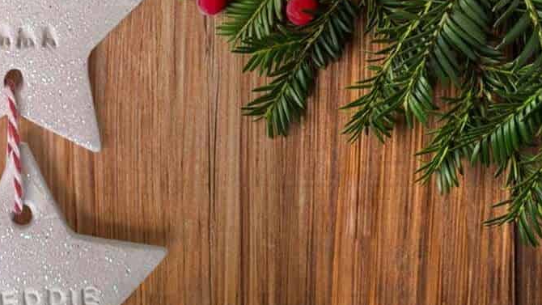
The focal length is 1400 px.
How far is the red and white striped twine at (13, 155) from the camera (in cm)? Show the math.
Edges: (10, 73), (18, 220)
Physical span ~ 4.1 cm
Span in pixels = sqrt((18 - 10)**2 + (220 - 73)**2) = 147 px
Distance = focal length * physical span / span in pixels = 1400 * 4.1 / 147 = 39.0 cm
